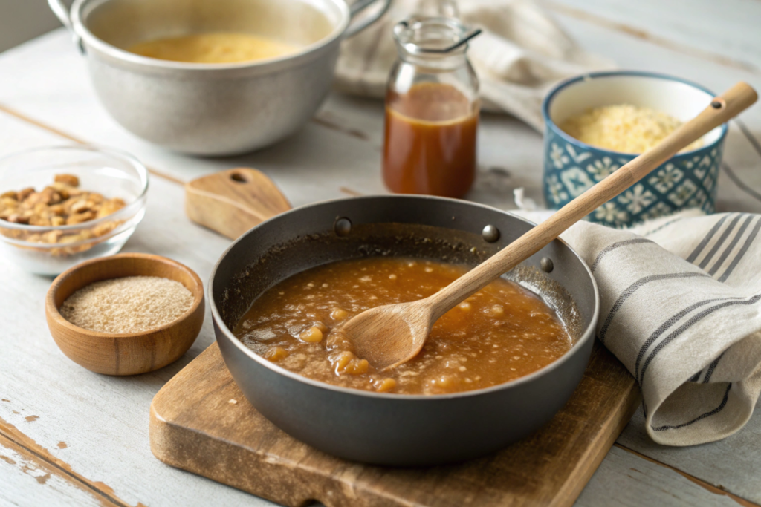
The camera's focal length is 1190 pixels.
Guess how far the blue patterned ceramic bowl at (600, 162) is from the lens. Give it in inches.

35.4 inches

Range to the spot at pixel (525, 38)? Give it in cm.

118.0 centimetres

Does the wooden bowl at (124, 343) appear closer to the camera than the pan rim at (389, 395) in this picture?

No

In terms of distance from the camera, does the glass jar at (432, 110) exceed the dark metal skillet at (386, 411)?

Yes

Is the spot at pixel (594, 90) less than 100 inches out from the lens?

Yes

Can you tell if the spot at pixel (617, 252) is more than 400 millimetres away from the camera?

Yes

